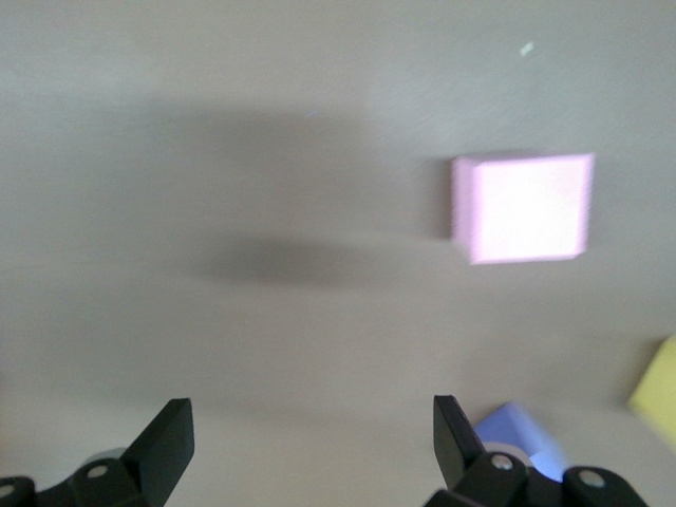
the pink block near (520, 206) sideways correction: 118 millimeters right.
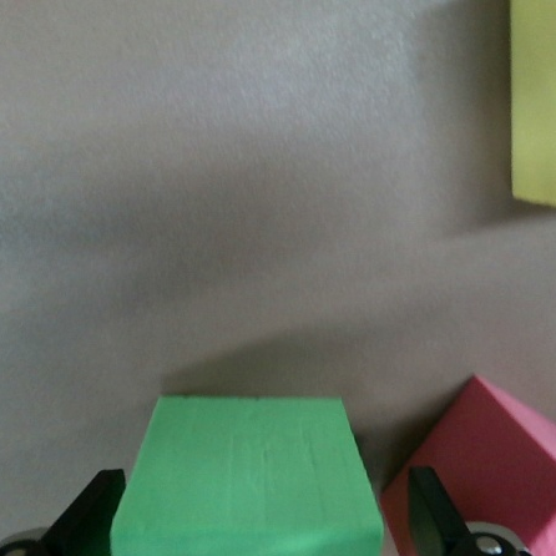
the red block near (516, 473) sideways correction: 70 millimeters right.
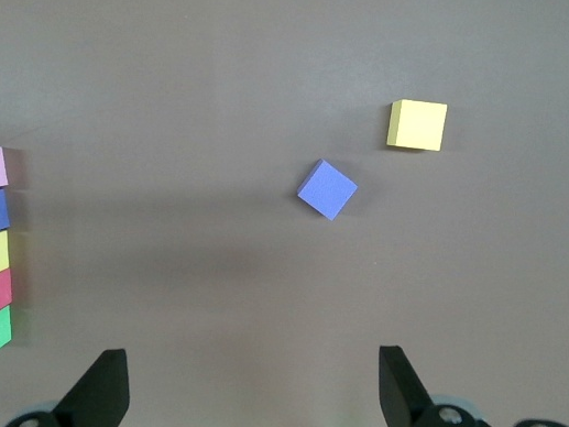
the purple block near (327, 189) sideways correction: 77 millimeters right.
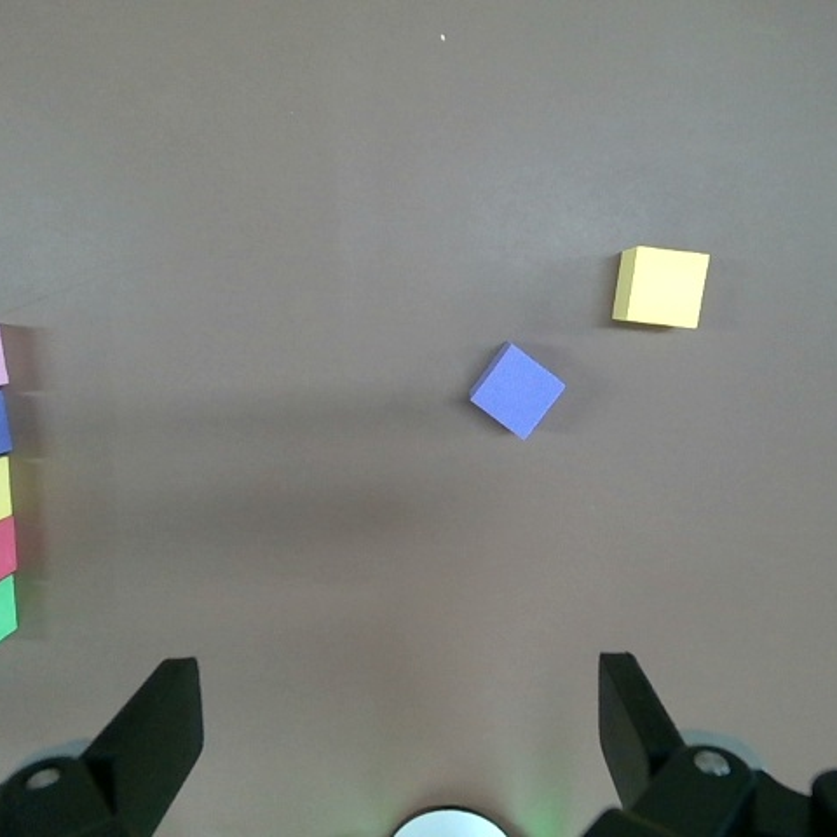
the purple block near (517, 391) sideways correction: 76 millimeters right.
